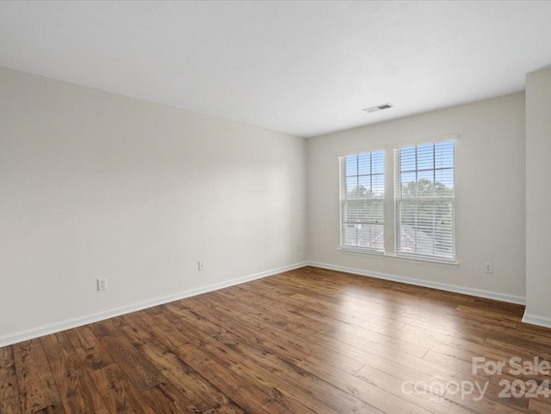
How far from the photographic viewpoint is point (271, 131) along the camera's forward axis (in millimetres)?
5170

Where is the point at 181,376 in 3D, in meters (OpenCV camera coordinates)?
(-0.70, 1.26, 2.08)

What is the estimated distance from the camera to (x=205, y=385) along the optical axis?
1989mm

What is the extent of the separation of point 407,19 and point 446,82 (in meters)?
1.47

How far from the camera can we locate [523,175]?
3.56 meters

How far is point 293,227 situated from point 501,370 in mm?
3734

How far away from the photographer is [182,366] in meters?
2.21

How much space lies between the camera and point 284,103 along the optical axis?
3.73m

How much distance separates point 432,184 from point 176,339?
394 cm

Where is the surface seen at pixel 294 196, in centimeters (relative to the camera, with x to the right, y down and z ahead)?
(37, -21, 563)

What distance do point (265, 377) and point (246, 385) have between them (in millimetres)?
159

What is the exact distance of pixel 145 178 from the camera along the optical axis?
11.5ft

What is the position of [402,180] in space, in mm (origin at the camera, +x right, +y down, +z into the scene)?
(1994, -414, 4589)

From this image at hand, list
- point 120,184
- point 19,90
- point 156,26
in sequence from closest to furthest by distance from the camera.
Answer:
point 156,26, point 19,90, point 120,184

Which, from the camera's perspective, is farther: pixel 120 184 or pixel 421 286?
pixel 421 286

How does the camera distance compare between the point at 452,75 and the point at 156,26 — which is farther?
the point at 452,75

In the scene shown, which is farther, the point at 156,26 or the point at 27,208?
the point at 27,208

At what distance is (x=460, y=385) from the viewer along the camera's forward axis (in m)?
2.02

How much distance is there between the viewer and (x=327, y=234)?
18.1ft

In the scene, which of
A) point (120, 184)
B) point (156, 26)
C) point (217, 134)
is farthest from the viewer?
point (217, 134)

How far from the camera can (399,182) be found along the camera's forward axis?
4618 mm

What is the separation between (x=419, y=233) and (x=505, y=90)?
6.80ft

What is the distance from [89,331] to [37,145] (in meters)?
1.94
